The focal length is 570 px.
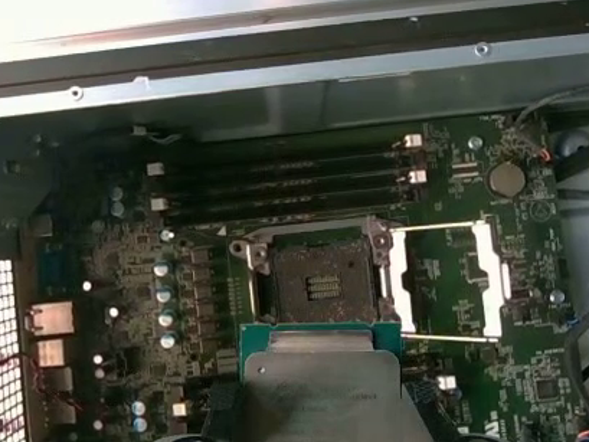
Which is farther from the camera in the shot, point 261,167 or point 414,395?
point 261,167

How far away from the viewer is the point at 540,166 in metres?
0.335

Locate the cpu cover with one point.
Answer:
[451,281]

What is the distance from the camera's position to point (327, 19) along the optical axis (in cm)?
35.9

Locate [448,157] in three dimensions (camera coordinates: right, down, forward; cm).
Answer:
(9.1, -3.8, 33.8)

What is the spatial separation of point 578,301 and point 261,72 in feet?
0.853

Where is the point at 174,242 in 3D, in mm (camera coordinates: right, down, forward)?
(-70, 13, 338)

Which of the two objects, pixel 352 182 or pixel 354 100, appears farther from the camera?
pixel 352 182

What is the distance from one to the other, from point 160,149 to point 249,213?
66 millimetres

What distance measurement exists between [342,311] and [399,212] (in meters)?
0.067

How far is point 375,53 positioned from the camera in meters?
0.190

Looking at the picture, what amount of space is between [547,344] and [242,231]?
0.189 metres

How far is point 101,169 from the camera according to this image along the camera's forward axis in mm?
339

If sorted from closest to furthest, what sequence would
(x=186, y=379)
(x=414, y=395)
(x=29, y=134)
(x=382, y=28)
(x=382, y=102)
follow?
(x=414, y=395) < (x=382, y=28) < (x=29, y=134) < (x=382, y=102) < (x=186, y=379)

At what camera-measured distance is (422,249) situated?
1.105 feet

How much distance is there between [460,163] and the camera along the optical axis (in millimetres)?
337

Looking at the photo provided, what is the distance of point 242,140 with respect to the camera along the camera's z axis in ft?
1.112

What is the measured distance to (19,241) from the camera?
0.309 meters
